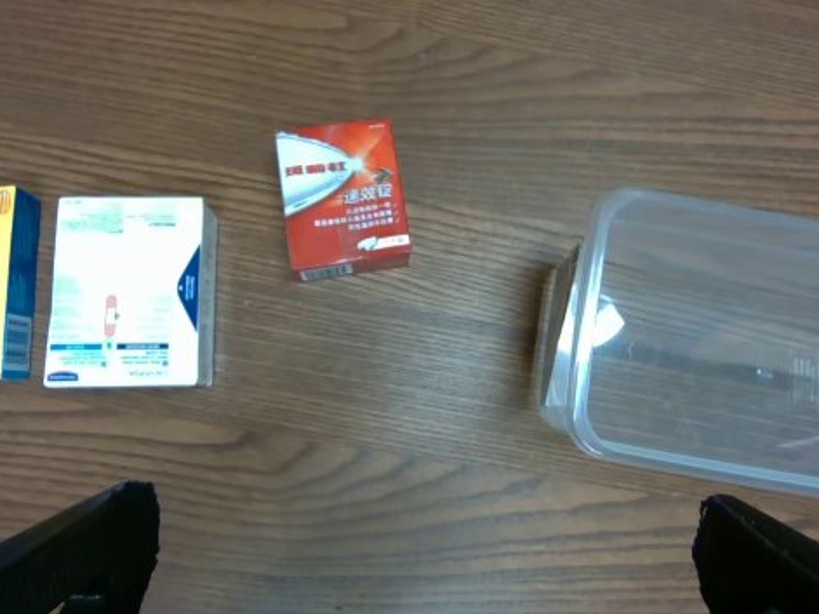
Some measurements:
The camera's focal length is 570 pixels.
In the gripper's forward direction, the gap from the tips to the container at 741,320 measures 26.6 cm.
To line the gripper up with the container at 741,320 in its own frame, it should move 21.2 cm to the right and 9.6 cm down.
